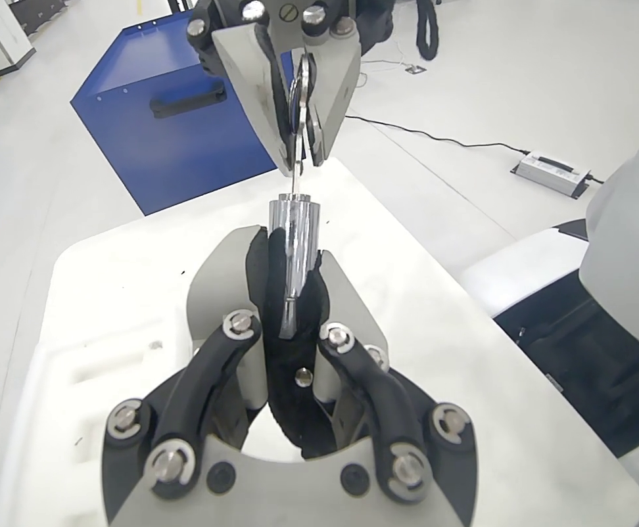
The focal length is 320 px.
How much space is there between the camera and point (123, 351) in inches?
14.82

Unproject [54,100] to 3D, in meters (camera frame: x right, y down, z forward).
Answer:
(-2.779, -1.722, 2.911)

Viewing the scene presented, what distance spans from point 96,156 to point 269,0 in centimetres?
255.6

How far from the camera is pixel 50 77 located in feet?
11.470

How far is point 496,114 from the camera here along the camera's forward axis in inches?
73.64

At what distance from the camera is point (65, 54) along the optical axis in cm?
414.7

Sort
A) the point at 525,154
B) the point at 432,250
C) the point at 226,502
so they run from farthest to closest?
the point at 525,154 > the point at 432,250 > the point at 226,502

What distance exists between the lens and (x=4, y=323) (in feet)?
3.915

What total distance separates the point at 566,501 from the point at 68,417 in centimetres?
51.0

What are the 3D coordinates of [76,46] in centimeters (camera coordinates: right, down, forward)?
(-371.5, -335.1, 423.6)

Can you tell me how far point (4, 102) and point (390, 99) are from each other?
443.4 cm

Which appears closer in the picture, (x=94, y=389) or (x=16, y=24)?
(x=94, y=389)

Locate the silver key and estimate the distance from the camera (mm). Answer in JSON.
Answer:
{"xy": [302, 116], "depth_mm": 106}

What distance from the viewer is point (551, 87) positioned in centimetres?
201.1

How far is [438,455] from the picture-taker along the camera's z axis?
0.067 m

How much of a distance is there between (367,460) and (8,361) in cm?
162.4

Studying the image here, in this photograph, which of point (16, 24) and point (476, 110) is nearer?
point (476, 110)

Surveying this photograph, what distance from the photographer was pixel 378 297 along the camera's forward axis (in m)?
0.436
